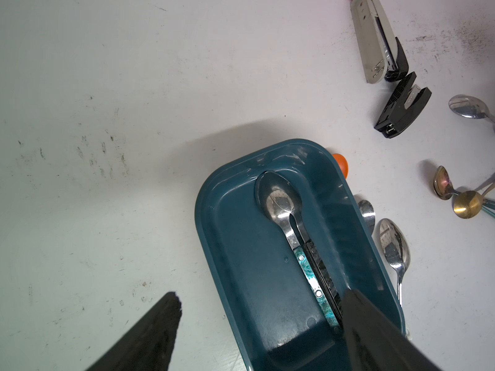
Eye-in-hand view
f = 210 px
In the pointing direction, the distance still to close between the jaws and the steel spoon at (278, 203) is 16.0 cm.
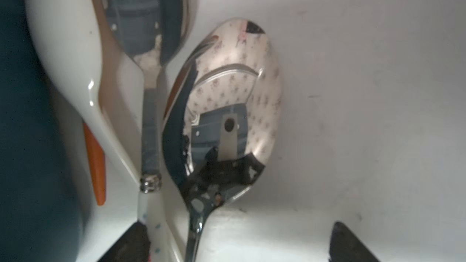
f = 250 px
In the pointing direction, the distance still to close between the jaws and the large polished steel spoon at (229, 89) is 1.9 cm.
